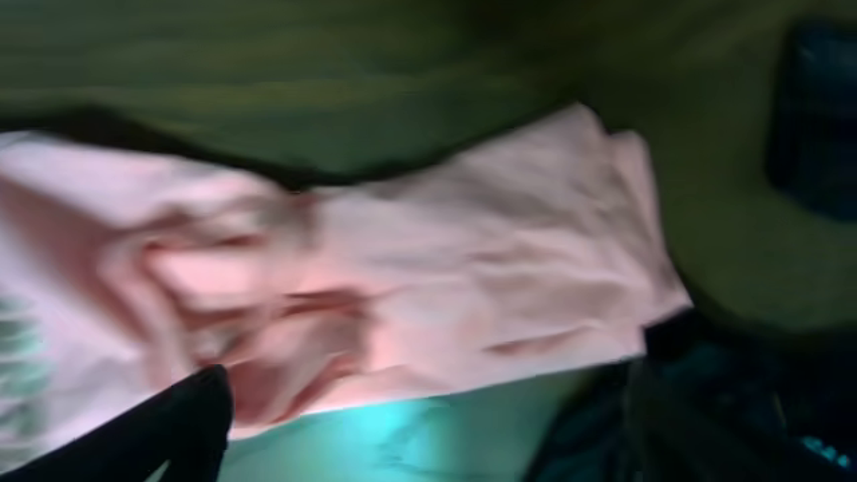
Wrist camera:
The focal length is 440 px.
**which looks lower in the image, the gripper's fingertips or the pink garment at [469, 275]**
the gripper's fingertips

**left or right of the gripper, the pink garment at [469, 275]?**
right

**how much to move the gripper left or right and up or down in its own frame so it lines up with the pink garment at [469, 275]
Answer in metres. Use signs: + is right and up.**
[0.024, -0.047]

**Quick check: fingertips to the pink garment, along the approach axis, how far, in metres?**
0.139

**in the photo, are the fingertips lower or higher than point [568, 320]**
lower

